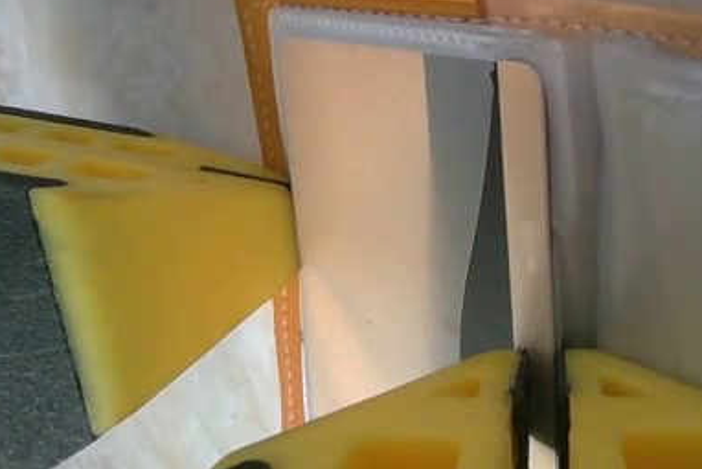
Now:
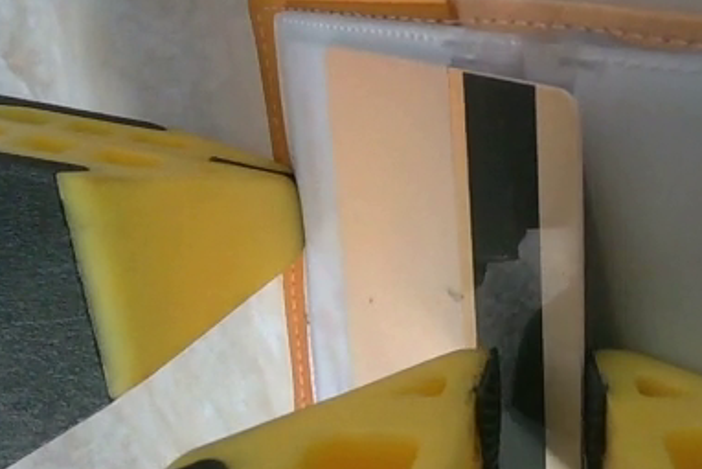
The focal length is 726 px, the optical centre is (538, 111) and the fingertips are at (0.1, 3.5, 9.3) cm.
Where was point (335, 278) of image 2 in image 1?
[331, 297]
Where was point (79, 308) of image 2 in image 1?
[57, 337]
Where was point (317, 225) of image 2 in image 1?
[312, 239]
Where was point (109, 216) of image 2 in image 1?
[90, 235]
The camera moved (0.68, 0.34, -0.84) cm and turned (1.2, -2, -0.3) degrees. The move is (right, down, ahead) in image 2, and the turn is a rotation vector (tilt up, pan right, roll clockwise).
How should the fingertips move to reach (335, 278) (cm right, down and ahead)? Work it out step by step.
In image 1: (331, 297)
Lens distortion: small
With the camera's turn undone = (331, 297) rotated by (-1.2, 2, 0.3) degrees = (356, 310)
Disparity in y = 310 - 278 = 32 px
Pixels from centre = 310 - 111 = 199 px
Depth = (focal length · move down - pixels from centre · move ahead) / disparity = (726 · 0.34 - 199 · (-0.84)) / 32 = (246.84 - (-167.16)) / 32 = 414 / 32 = 12.9 cm
Right of the camera = (x - centre x) · depth / focal length = (335 - 538) · 12.9 / 726 = -3.6 cm
Down from the camera = (y - centre y) · depth / focal length = (278 - 111) · 12.9 / 726 = 3.0 cm
Offset = (right, down, depth) - fingertips = (-3.6, 3.0, 12.9) - (0.1, 3.5, 9.3) = (-3.7, -0.5, 3.6) cm
Between the fingers? no
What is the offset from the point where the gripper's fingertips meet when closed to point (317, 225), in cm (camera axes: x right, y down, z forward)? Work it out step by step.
In image 1: (312, 239)
Lens distortion: small
With the camera's turn undone = (312, 239) rotated by (-1.2, 2, 0.3) degrees = (338, 252)
Disparity in y = 252 - 225 = 27 px
Pixels from centre = 252 - 111 = 141 px
Depth = (focal length · move down - pixels from centre · move ahead) / disparity = (726 · 0.34 - 141 · (-0.84)) / 27 = (246.84 - (-118.44)) / 27 = 365.28 / 27 = 13.5 cm
Right of the camera = (x - centre x) · depth / focal length = (317 - 538) · 13.5 / 726 = -4.1 cm
Down from the camera = (y - centre y) · depth / focal length = (225 - 111) · 13.5 / 726 = 2.1 cm
Offset = (right, down, depth) - fingertips = (-4.1, 2.1, 13.5) - (0.1, 3.5, 9.3) = (-4.2, -1.4, 4.2) cm
Between the fingers? no
